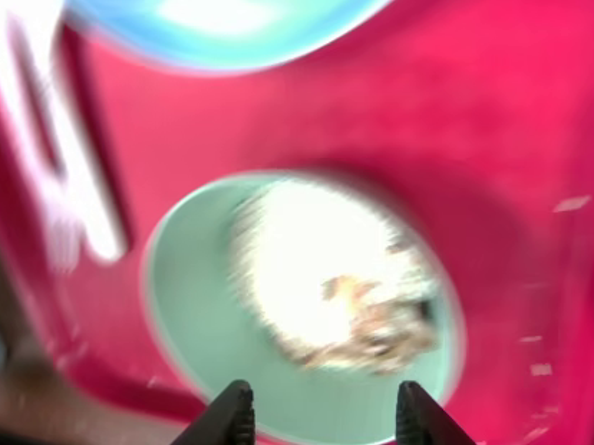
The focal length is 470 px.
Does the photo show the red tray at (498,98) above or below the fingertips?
above
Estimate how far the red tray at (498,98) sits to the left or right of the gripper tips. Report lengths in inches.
right 2.3
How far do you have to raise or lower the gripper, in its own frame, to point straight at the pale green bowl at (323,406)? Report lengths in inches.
down 3.9
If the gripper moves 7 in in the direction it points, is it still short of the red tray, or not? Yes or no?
no
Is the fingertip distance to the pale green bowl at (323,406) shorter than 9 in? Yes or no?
yes
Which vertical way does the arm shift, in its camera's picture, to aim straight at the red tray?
up
